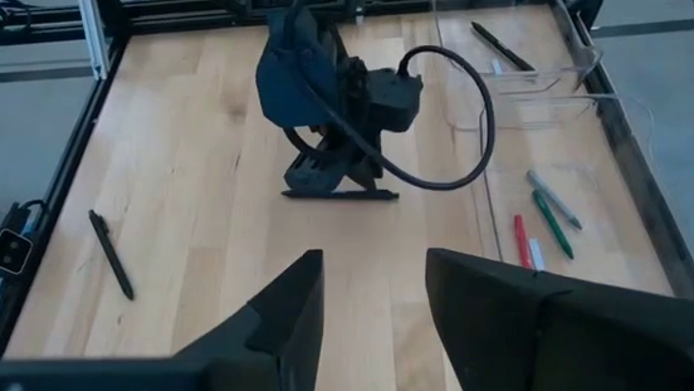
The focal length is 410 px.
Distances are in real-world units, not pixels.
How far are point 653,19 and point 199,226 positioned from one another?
227.5 centimetres

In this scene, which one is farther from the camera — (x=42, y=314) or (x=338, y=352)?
(x=42, y=314)

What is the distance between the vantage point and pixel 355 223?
489mm

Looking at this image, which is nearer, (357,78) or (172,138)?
(357,78)

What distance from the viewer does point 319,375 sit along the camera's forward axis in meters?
0.404

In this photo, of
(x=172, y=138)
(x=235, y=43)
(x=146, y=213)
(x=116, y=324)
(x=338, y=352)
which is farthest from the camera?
(x=235, y=43)

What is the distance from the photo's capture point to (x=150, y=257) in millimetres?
485

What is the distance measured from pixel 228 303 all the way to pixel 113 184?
0.249 meters

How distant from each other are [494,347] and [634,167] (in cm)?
52.7

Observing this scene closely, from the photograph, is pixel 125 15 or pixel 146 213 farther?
pixel 125 15

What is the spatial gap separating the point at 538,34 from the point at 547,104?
0.147 meters

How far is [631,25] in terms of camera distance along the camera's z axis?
1.866 metres

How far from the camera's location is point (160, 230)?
0.502 m

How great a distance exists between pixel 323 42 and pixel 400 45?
1.228ft

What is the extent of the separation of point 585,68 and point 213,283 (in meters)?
0.574

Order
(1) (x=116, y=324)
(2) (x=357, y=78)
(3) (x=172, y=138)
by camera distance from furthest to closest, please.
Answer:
(3) (x=172, y=138), (1) (x=116, y=324), (2) (x=357, y=78)

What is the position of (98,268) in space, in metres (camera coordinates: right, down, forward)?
(-0.299, 0.088, 0.482)

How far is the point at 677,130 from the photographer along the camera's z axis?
154.2 centimetres

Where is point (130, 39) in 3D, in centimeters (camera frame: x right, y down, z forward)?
(-38.0, -27.3, 70.5)

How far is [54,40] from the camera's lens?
2.334 feet

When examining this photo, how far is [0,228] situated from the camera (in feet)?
1.501

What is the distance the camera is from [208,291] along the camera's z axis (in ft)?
1.502

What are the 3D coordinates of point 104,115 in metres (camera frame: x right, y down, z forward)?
(-0.371, -0.123, 0.615)
